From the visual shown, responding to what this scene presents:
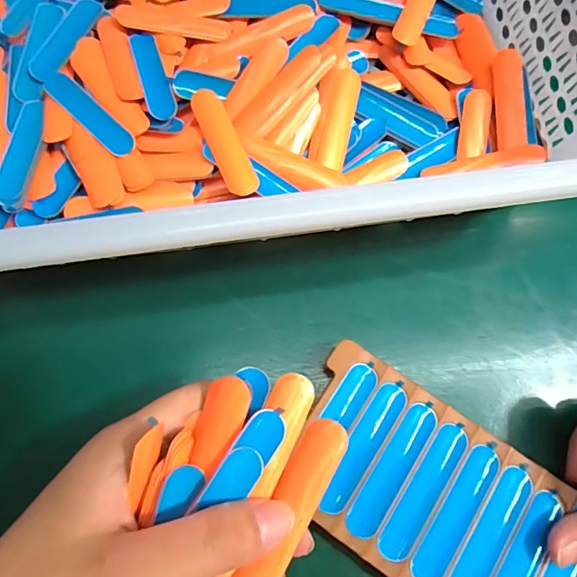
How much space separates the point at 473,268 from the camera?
0.776ft

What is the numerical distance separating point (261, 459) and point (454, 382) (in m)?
0.12

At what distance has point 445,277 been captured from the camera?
0.23 m

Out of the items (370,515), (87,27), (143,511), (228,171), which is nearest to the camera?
(143,511)

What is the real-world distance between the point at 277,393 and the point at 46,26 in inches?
9.54

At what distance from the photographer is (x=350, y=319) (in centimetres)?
23.1

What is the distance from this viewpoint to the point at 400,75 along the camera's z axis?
0.26m

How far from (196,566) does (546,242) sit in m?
0.23

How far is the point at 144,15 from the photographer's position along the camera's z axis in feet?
0.84

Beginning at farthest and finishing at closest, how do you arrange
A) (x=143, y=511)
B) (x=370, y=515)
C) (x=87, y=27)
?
(x=87, y=27)
(x=370, y=515)
(x=143, y=511)

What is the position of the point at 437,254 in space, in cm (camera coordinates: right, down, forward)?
(7.9, -1.8, 23.6)

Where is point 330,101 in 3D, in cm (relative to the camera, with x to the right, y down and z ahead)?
(2.3, -10.3, 24.6)

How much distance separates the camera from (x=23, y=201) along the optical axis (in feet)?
0.72

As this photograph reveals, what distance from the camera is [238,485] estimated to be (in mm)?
150

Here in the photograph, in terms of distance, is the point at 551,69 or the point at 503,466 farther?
the point at 551,69

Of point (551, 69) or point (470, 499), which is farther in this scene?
point (551, 69)

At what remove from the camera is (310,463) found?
15.6 centimetres

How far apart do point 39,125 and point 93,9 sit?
83mm

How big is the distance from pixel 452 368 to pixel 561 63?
165mm

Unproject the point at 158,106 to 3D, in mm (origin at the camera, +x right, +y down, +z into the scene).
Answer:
(-68, -96, 236)

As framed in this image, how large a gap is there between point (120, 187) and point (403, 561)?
0.21 m

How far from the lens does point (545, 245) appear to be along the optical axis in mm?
241

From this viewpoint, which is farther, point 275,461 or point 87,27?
point 87,27
